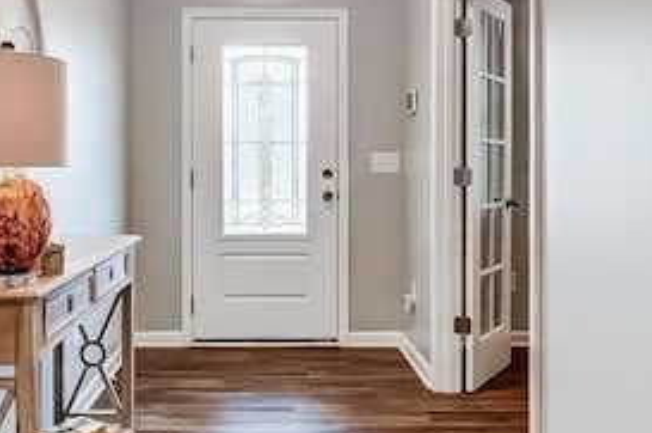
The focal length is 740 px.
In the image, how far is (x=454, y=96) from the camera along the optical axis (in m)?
3.54

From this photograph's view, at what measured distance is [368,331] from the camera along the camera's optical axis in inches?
179

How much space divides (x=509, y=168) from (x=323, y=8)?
1.44 meters

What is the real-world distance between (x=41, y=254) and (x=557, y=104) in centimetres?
142

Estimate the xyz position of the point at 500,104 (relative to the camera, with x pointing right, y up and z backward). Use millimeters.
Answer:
(924, 609, -3979)

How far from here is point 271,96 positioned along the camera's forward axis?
440 cm

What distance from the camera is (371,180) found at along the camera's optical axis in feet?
14.7

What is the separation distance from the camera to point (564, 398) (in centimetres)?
205

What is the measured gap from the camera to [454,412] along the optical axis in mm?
3372

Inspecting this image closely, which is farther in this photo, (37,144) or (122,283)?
(122,283)

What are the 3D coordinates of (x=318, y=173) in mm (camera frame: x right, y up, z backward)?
(-52, 265, -4423)

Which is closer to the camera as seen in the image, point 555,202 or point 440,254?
point 555,202

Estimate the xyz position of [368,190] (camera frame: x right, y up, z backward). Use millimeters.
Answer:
(250, 167, -4484)

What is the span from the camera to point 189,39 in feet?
14.2

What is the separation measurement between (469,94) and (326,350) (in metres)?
1.76

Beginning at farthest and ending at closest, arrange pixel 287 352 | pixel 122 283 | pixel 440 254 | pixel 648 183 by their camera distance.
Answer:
pixel 287 352, pixel 440 254, pixel 122 283, pixel 648 183

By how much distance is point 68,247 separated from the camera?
2.37 m

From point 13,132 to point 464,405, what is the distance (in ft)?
8.28

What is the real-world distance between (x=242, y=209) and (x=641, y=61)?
3.10 m

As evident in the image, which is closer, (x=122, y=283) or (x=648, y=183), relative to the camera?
(x=648, y=183)

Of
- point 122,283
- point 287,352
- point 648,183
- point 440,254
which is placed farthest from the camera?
point 287,352

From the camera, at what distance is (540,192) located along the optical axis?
84.8 inches

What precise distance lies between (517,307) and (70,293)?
10.9ft
